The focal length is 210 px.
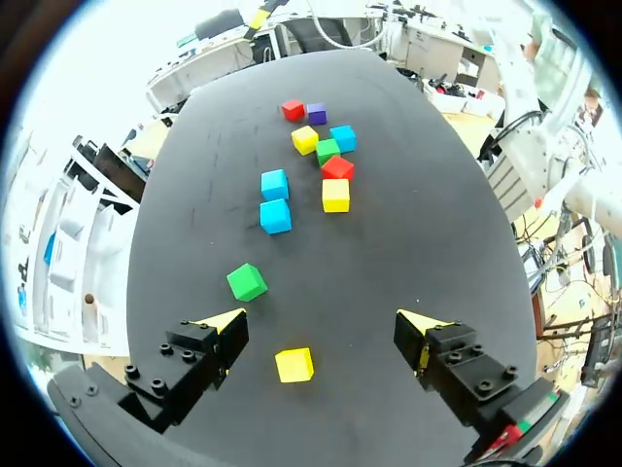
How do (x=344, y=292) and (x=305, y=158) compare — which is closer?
(x=344, y=292)

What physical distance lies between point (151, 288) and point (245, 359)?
20.5 centimetres

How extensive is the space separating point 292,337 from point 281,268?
0.08 metres

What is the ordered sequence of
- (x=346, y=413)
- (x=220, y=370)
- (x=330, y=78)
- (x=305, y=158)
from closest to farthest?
(x=220, y=370), (x=346, y=413), (x=305, y=158), (x=330, y=78)

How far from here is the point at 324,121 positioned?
320 mm

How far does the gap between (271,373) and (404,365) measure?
150mm

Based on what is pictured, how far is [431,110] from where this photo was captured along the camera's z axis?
0.33 metres

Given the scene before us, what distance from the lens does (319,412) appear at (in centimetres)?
16.9

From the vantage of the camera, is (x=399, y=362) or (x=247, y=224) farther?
(x=247, y=224)

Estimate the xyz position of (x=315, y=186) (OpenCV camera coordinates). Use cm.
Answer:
(-0.7, -7.1, 27.6)

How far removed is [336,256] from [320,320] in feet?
0.25

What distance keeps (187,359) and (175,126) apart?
64.9 centimetres

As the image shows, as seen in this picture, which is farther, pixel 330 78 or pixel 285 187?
pixel 330 78

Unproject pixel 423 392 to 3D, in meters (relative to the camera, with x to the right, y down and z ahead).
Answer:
(0.118, 0.177, 0.163)

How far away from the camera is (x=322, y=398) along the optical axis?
176 millimetres

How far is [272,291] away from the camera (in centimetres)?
22.9

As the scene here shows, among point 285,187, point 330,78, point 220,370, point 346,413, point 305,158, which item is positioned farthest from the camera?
point 330,78

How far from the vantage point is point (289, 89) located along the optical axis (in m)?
0.40

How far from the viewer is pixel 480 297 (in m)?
0.19

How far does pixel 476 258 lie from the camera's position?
0.21 m

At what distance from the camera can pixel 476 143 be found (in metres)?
1.23

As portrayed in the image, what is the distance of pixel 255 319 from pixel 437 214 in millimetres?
267

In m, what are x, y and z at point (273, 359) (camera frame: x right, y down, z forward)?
(-0.053, 0.137, 0.199)
